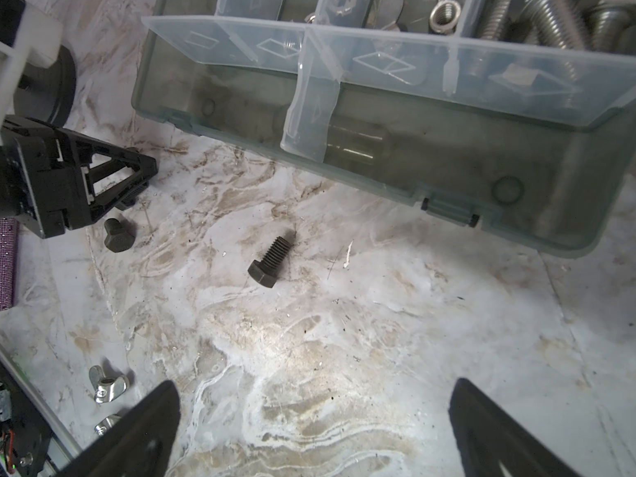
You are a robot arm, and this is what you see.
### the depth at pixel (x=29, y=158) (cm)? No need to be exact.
17 centimetres.

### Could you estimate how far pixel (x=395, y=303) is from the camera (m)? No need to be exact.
0.18 metres.

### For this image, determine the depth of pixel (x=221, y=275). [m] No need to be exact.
0.24 metres.

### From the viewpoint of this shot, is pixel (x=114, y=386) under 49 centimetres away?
Yes.

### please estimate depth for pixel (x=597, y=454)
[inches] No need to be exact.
6 inches.

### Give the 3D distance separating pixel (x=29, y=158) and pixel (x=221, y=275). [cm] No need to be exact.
14 centimetres.

